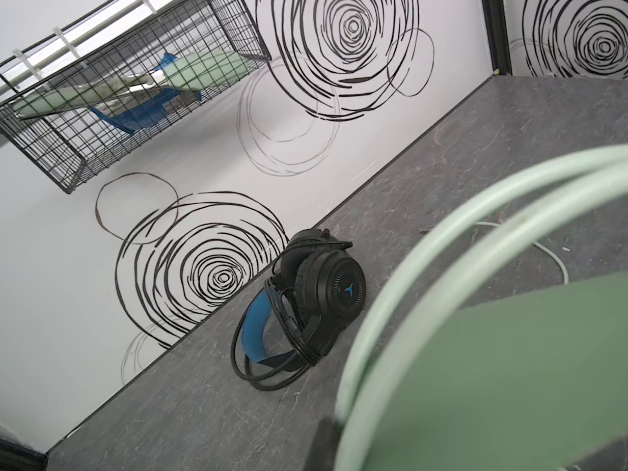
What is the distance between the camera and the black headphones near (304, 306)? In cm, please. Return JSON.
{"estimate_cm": 44.0}
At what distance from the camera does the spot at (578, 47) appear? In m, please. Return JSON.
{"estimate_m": 0.612}
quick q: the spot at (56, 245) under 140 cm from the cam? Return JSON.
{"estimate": true}
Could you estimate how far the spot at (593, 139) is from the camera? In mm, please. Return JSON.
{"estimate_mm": 469}
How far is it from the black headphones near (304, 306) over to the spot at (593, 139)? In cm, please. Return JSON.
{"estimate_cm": 47.9}
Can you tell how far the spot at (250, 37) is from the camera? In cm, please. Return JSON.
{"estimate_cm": 55.7}
